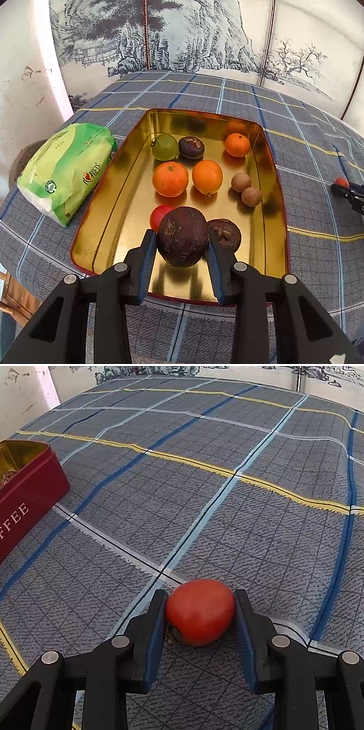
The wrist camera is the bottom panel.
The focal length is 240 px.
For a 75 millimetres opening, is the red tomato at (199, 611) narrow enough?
Yes.

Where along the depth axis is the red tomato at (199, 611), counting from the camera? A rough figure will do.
103 millimetres.

